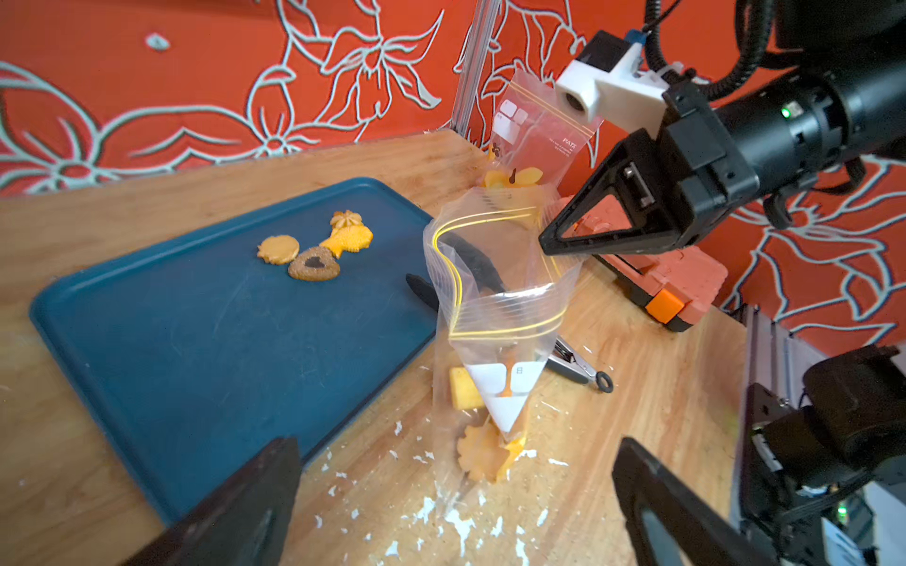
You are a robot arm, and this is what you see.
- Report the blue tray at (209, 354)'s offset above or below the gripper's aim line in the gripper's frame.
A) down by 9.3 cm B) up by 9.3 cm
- A)
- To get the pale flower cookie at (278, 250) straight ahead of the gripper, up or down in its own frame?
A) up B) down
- B)
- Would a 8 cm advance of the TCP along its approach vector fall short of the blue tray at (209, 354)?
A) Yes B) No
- A)
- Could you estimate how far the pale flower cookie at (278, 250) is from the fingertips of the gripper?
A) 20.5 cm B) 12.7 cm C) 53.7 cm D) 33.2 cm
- D)
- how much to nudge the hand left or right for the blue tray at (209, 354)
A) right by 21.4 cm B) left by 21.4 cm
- B)
